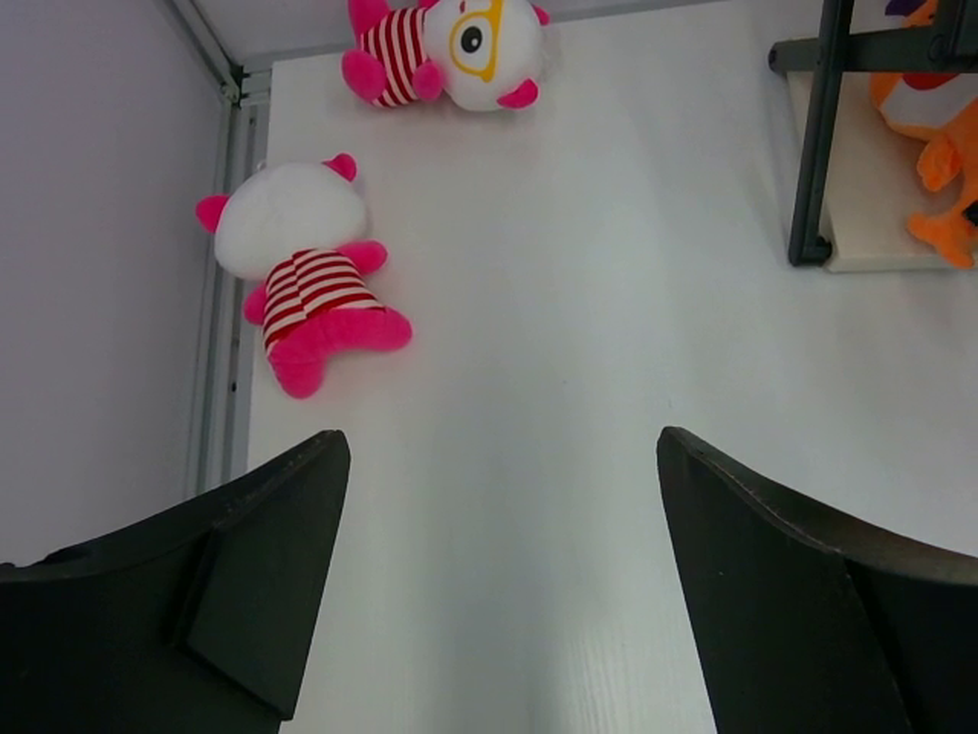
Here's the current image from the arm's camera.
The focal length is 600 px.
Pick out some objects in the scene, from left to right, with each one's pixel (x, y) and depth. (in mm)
pink panda plush toy: [297, 231], 480 mm
pink panda plush toy: [486, 55], 523 mm
orange plush toy: [940, 110], 456 mm
black metal rack: [951, 43], 303 mm

